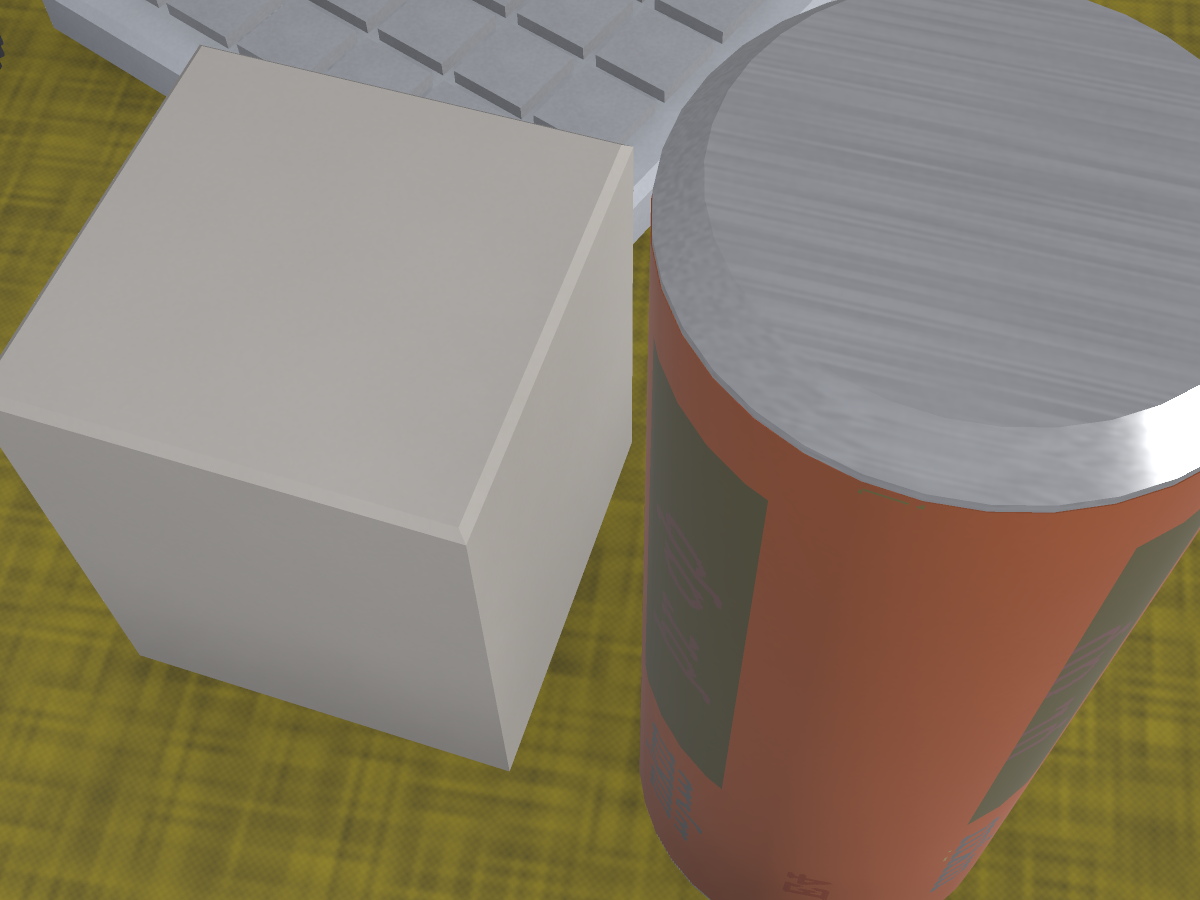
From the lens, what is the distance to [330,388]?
7.05 inches

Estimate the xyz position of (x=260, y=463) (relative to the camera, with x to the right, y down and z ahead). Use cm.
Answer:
(-3.9, 0.2, 17.4)

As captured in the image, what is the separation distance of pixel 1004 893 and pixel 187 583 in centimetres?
12.5

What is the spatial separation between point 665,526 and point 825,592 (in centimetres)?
2.4

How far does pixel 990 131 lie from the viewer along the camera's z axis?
0.121m

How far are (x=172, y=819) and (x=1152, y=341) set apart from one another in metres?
0.171

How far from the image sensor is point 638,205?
277 mm

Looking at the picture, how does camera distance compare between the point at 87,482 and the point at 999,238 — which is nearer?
the point at 999,238

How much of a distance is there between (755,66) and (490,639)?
9.3cm

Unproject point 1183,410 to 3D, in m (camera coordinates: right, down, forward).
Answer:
(0.041, -0.003, 0.108)

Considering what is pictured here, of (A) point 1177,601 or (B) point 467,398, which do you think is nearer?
(B) point 467,398

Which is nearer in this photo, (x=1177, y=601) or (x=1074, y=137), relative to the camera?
(x=1074, y=137)

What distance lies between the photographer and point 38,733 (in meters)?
0.238

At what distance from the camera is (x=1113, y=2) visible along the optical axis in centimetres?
31.8

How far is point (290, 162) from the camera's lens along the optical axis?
0.197 meters

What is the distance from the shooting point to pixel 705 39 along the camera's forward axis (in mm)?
290

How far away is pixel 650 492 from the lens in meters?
0.151
